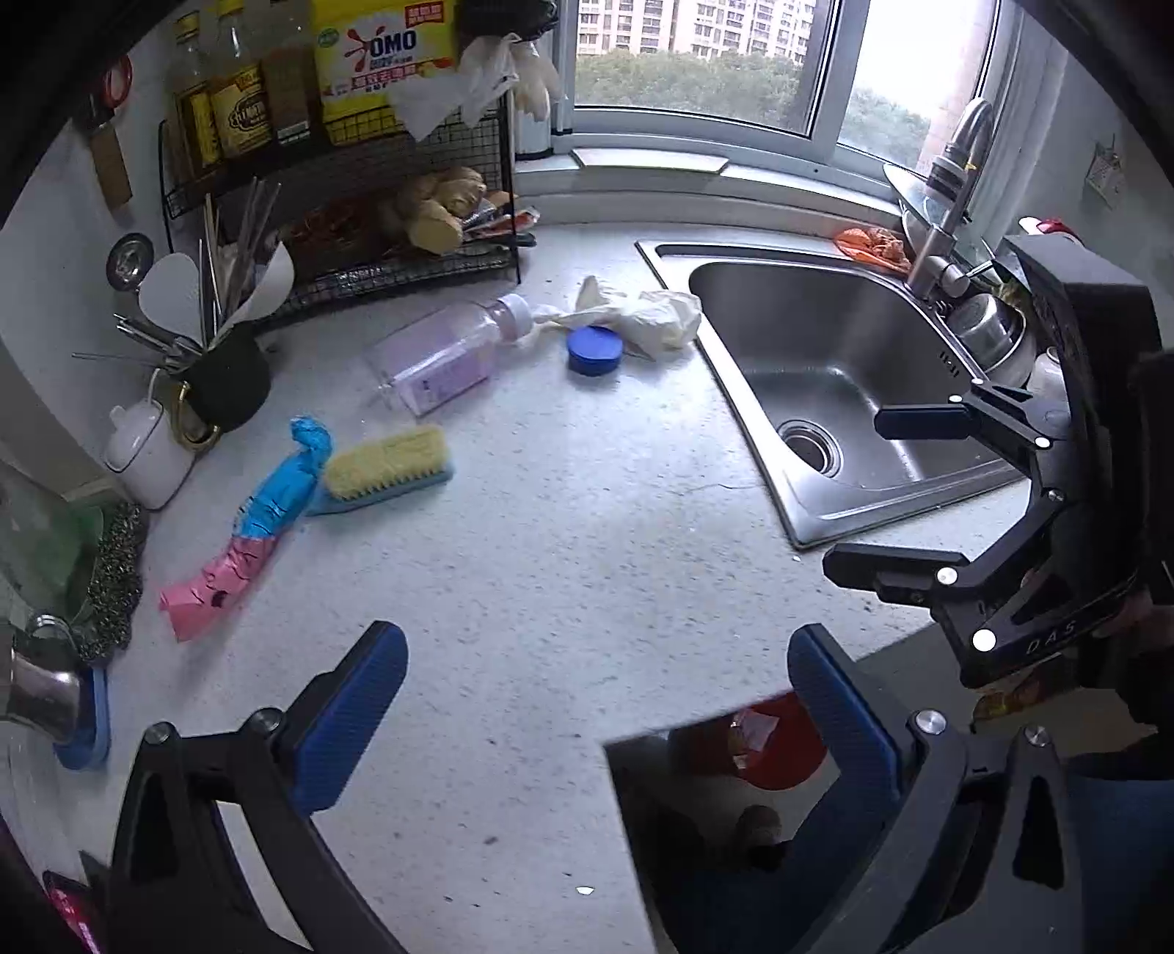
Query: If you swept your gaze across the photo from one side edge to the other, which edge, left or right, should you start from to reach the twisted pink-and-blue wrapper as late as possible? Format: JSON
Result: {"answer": "right"}
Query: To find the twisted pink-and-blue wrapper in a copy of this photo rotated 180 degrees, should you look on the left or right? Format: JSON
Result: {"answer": "right"}
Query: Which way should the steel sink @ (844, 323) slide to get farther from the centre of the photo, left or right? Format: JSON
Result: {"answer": "right"}
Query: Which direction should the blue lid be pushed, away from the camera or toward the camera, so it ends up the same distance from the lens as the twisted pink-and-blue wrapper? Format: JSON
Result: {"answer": "toward the camera"}
